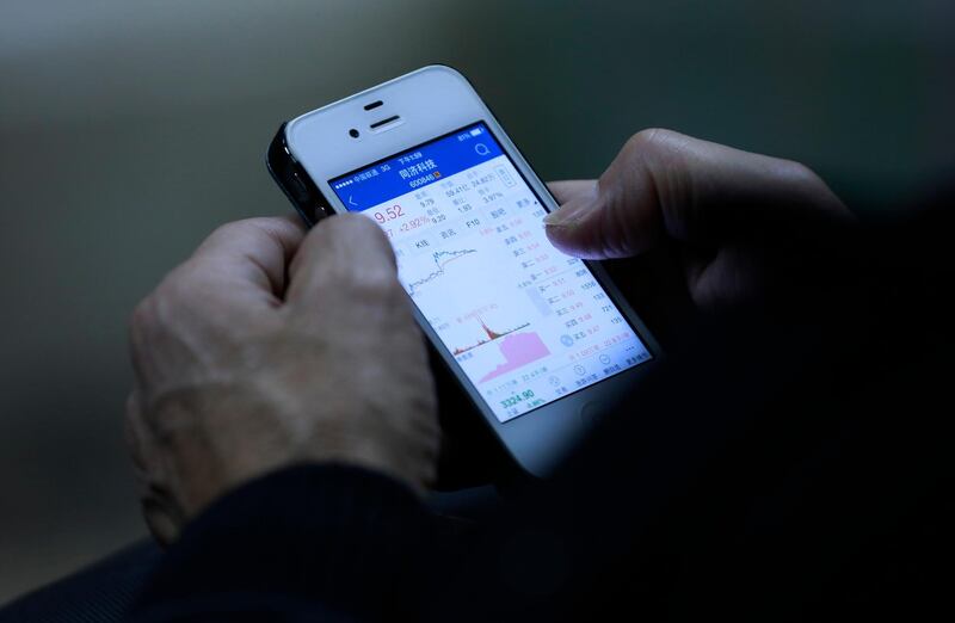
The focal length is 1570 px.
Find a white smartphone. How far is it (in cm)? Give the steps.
Location: (474, 256)
Endpoints: (349, 98), (599, 413)
Span in the image = sqrt((599 - 349)^2 + (413 - 98)^2) = 402 px
Actual span ≈ 10.3 cm
Distance from the camera = focal length * actual span / span in the image = 1570 * 10.3 / 402 = 40.2 cm
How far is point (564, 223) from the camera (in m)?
0.402
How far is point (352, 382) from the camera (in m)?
0.305
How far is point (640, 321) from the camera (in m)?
0.403
